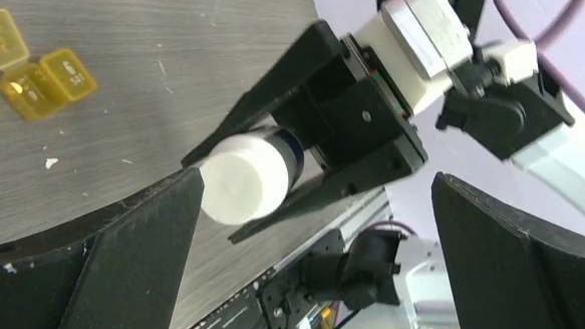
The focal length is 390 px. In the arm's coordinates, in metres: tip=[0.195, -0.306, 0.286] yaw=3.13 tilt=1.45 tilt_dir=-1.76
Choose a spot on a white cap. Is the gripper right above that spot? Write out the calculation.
White cap: pixel (244, 173)
Where the gripper would land: (16, 250)
Error right in the picture ≈ 0.017 m
Error up in the picture ≈ 0.020 m
Picture right, in the arm's axes = (cos(yaw), sin(yaw)) = (cos(3.13), sin(3.13)) = (-1.000, 0.012)
Picture up, in the arm's axes = (-sin(yaw), cos(yaw)) = (-0.012, -1.000)
Move = error right · picture right + error up · picture up = 0.017 · (-1.000, 0.012) + 0.020 · (-0.012, -1.000) = (-0.017, -0.020) m
Target = tip + move = (0.195, -0.306) + (-0.017, -0.020) = (0.178, -0.326) m
Length of the move = √((-0.017)² + (-0.020)²) = 0.026 m
Lined up (within 0.02 m)? 0.026 ≥ 0.02, so no
